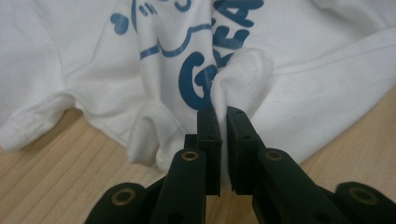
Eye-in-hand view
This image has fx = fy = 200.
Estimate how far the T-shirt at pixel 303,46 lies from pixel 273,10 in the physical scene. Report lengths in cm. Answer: about 4 centimeters
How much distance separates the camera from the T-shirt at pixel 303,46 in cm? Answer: about 14 centimeters
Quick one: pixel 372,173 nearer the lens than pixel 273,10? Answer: yep
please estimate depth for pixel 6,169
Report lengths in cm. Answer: about 13 centimeters
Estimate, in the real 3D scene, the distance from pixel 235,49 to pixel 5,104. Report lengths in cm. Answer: about 15 centimeters
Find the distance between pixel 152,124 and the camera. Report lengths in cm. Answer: about 10 centimeters
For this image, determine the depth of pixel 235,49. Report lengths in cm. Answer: about 14 centimeters
